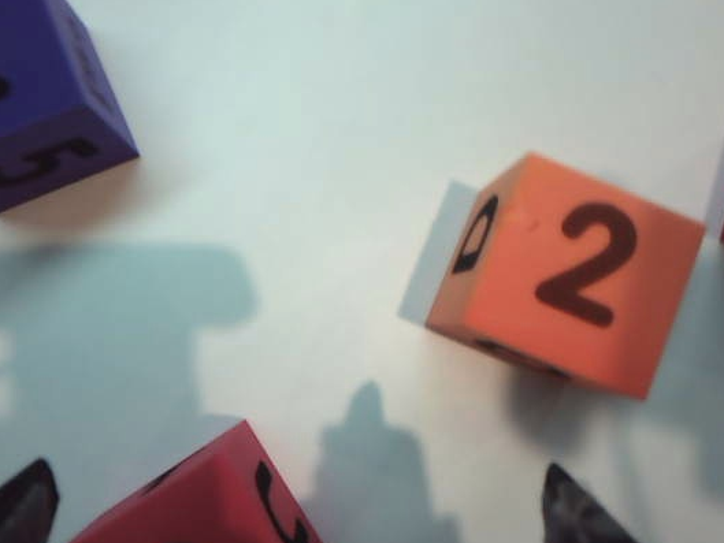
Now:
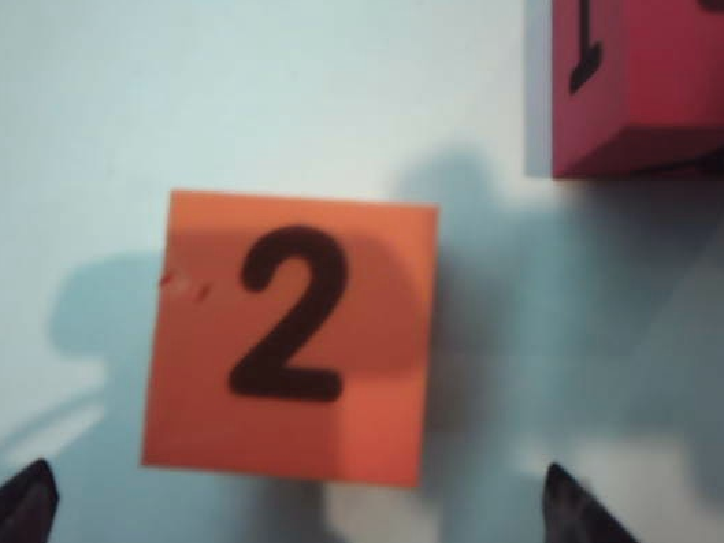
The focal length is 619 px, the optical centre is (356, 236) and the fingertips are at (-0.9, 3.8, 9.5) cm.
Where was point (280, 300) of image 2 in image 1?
[585, 250]
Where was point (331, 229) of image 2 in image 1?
[631, 214]
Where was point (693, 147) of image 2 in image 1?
out of view
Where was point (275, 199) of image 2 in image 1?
[597, 182]
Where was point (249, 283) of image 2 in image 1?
[567, 231]
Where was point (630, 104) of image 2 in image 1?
out of view
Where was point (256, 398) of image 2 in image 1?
[552, 308]
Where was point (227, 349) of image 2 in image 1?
[541, 269]
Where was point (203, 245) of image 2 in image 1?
[541, 194]
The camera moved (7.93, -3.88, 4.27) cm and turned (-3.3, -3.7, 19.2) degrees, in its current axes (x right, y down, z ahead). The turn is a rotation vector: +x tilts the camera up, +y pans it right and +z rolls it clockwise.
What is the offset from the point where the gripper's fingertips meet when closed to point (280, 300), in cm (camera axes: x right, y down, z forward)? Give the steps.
Match in image 1: (585, 250)
Lens distortion: small
Without the rotation = (585, 250) rotated by (3.3, 3.7, -19.2) degrees = (617, 130)
Shift in x = 617 − 280 = 337 px
Pixels from centre = 617 − 356 = 261 px
Depth = (focal length × move right − pixels from centre × move ahead) / shift = (619 × 7.93 − 261 × 4.27) / 337 = (4908.67 − 1114.47) / 337 = 3794.2 / 337 = 11.3 cm
Right of the camera = (x − centre x) × depth / focal length = (280 − 356) × 11.3 / 619 = -1.4 cm
Down from the camera = (y − centre y) × depth / focal length = (300 − 236) × 11.3 / 619 = 1.2 cm
From the fingertips = (right, down, depth) − fingertips = (-1.4, 1.2, 11.3) − (-0.9, 3.8, 9.5) = (-0.5, -2.6, 1.8) cm
Would closing now pinch that exact spot? no
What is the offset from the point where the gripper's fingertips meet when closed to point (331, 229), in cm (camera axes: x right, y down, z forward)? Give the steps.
Match in image 1: (631, 214)
Lens distortion: small
Without the rotation = (631, 214) rotated by (3.3, 3.7, -19.2) degrees = (652, 78)
Shift in x = 652 − 331 = 321 px
Pixels from centre = 652 − 356 = 296 px
Depth = (focal length × move right − pixels from centre × move ahead) / shift = (619 × 7.93 − 296 × 4.27) / 321 = (4908.67 − 1263.92) / 321 = 3644.75 / 321 = 11.4 cm
Right of the camera = (x − centre x) × depth / focal length = (331 − 356) × 11.4 / 619 = -0.5 cm
Down from the camera = (y − centre y) × depth / focal length = (229 − 236) × 11.4 / 619 = -0.1 cm
From the fingertips = (right, down, depth) − fingertips = (-0.5, -0.1, 11.4) − (-0.9, 3.8, 9.5) = (0.4, -3.9, 1.9) cm
Would closing now pinch that exact spot? no
